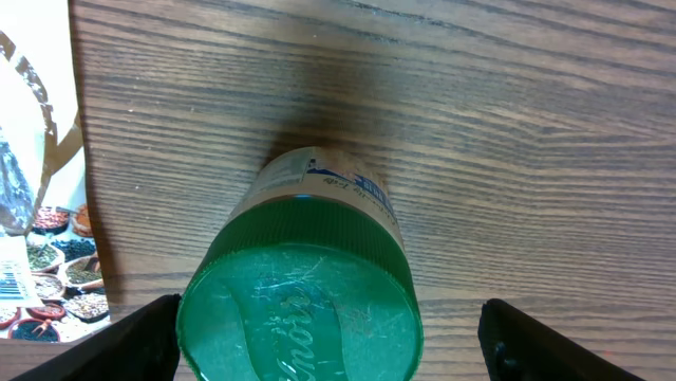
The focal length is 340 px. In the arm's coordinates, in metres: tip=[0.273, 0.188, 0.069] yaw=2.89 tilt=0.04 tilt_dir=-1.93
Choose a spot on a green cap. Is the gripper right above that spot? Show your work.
Green cap: pixel (299, 312)
Where the gripper would land: (334, 315)
Error right in the picture ≈ -0.009 m
Error up in the picture ≈ 0.010 m
Picture right, in the arm's axes = (cos(yaw), sin(yaw)) = (cos(2.89), sin(2.89)) = (-0.969, 0.249)
Picture up, in the arm's axes = (-sin(yaw), cos(yaw)) = (-0.249, -0.969)
Move = error right × picture right + error up × picture up = -0.009 × (-0.969, 0.249) + 0.010 × (-0.249, -0.969) = (0.006, -0.012) m
Target = tip + move = (0.273, 0.188) + (0.006, -0.012) = (0.279, 0.176) m
Distance to move = √(0.006² + (-0.012)²) = 0.013 m
Lined up (within 0.02 m)? 0.013 < 0.02, so yes
